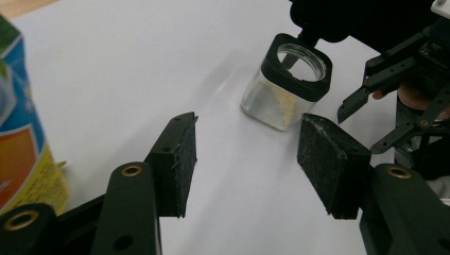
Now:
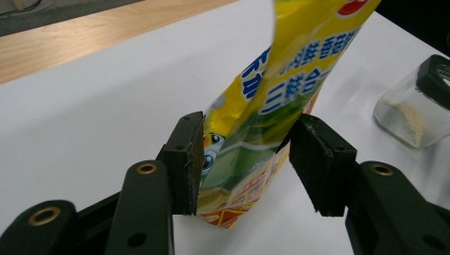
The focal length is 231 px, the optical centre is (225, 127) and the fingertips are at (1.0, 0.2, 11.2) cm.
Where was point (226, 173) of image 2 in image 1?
out of view
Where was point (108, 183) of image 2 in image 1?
out of view
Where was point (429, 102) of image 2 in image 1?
[280, 88]
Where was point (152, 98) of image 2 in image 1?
out of view
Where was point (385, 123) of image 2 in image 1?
[253, 110]
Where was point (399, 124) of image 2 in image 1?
[268, 108]
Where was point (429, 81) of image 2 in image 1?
[269, 68]
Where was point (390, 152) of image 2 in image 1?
[257, 140]
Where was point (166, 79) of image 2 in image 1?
out of view
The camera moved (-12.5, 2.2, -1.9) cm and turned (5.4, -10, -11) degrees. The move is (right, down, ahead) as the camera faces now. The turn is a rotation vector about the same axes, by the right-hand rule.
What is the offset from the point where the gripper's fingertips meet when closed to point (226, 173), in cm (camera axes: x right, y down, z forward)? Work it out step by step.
In image 1: out of view, so can't triangulate
Depth ~ 11.9 cm
Right of the camera = (x - centre x) * depth / focal length = (226 - 225) * 11.9 / 231 = 0.1 cm
Down from the camera = (y - centre y) * depth / focal length = (173 - 127) * 11.9 / 231 = 2.4 cm
From the fingertips = (right, down, depth) - fingertips = (0.1, 2.4, 11.9) - (1.0, 0.2, 11.2) = (-0.9, 2.2, 0.7) cm
Is that point where the fingertips would close? no
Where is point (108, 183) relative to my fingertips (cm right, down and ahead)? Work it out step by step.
In image 1: out of view, so can't triangulate
Depth ~ 18.1 cm
Right of the camera = (x - centre x) * depth / focal length = (108 - 225) * 18.1 / 231 = -9.2 cm
Down from the camera = (y - centre y) * depth / focal length = (183 - 127) * 18.1 / 231 = 4.4 cm
From the fingertips = (right, down, depth) - fingertips = (-9.2, 4.4, 18.1) - (1.0, 0.2, 11.2) = (-10.2, 4.2, 6.9) cm
Is that point where the fingertips would close? no
